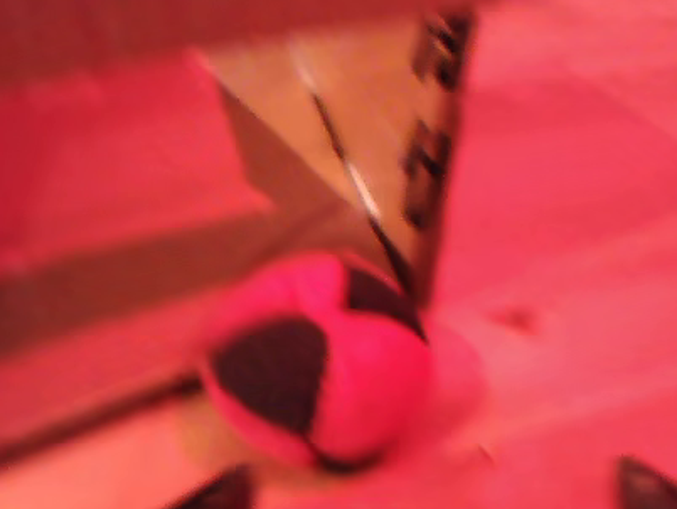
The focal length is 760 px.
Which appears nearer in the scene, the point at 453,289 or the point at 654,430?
the point at 654,430

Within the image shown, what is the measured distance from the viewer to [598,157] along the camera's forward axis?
394 millimetres

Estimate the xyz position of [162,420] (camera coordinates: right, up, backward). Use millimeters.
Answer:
(-55, -53, -243)

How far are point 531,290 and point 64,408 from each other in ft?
0.60

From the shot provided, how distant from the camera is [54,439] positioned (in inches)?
9.34

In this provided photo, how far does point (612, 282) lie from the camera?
0.32 m

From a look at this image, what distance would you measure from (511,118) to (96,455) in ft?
0.95

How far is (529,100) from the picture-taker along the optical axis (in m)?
0.44

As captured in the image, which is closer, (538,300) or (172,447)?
(172,447)

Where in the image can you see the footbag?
[319, 361]

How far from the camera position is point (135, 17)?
12.7cm

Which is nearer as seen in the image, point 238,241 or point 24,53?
point 24,53

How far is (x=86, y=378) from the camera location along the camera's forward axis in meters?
0.23

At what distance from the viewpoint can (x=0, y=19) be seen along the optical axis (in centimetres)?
11.9

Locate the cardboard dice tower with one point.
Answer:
(113, 159)

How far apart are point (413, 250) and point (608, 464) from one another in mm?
97

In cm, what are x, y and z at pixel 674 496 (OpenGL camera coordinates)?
(4.8, -3.5, -10.4)

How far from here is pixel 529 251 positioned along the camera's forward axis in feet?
1.08

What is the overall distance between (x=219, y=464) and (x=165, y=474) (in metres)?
0.02
